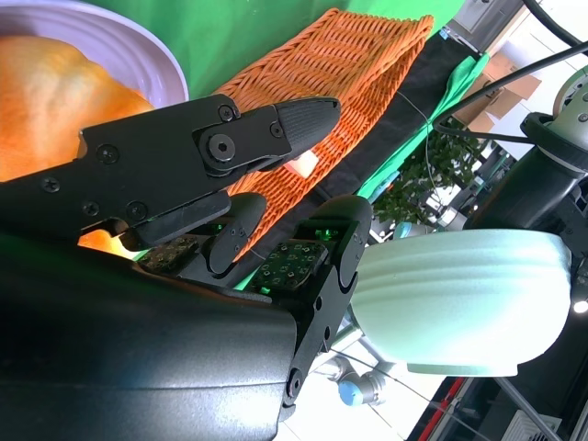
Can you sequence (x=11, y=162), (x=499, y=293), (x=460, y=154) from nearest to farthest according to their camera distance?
(x=11, y=162) < (x=499, y=293) < (x=460, y=154)

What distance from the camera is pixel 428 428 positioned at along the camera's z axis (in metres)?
2.44

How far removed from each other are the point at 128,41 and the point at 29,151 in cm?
8.8

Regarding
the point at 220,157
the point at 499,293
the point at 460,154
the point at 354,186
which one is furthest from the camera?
the point at 460,154

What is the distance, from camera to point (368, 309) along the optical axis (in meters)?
0.38

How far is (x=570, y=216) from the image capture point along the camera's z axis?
306mm

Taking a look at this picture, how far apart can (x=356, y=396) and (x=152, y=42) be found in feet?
4.42

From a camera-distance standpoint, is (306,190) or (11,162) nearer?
(11,162)

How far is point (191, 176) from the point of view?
0.08m

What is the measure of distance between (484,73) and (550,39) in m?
0.28

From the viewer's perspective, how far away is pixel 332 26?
304 mm

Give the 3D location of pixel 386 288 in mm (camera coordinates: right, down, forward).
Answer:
(86, 70, 358)

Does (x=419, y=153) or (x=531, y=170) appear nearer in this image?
(x=531, y=170)

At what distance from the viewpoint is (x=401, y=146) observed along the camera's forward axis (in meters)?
0.95

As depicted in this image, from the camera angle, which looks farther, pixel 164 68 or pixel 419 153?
pixel 419 153

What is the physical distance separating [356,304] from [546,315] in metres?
0.17

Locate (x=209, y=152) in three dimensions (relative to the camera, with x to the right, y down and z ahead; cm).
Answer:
(-2.1, -1.5, 8.2)

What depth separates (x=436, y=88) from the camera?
0.96 m

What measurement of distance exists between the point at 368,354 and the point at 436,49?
110.9 cm

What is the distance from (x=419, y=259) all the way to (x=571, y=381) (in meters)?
2.24

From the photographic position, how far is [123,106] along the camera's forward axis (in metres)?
0.14

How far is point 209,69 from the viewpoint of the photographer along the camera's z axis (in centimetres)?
25.6

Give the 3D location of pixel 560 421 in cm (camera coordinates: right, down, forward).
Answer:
(133.8, 103.9, 181.9)
